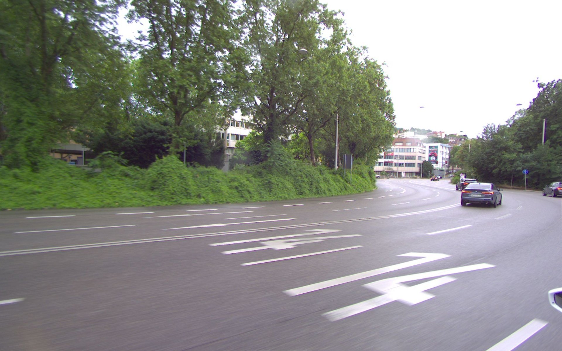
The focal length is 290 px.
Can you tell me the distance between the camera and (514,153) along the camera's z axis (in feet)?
177

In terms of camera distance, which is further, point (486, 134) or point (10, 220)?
point (486, 134)

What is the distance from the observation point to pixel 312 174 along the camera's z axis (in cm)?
2666

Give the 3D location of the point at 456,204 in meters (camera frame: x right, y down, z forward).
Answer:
(10.42, 1.53, 17.37)

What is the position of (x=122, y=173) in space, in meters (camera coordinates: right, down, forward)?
(-10.30, -0.23, 18.45)

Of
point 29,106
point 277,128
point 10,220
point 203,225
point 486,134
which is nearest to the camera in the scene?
point 203,225

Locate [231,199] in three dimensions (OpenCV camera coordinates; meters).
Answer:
(-3.51, 1.41, 19.76)

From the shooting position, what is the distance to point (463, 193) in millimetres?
17050

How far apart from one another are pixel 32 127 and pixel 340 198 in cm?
1983

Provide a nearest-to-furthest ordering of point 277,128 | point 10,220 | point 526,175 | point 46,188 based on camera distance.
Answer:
point 10,220 < point 46,188 < point 277,128 < point 526,175

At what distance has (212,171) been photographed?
67.8 ft

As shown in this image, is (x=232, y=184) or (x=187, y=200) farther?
(x=232, y=184)

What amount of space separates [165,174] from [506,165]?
58813 millimetres

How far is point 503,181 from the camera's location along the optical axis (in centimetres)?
5339

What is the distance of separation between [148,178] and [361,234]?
1440cm

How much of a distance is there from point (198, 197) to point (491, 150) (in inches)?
2237

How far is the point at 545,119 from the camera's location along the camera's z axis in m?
53.0

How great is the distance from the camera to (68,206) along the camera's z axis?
48.5ft

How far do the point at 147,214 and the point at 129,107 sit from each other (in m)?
39.9

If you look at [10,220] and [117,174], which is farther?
[117,174]

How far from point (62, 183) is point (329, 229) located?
15.6 m

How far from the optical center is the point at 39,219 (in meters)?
10.1

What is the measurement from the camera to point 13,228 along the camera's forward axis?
8.36 meters
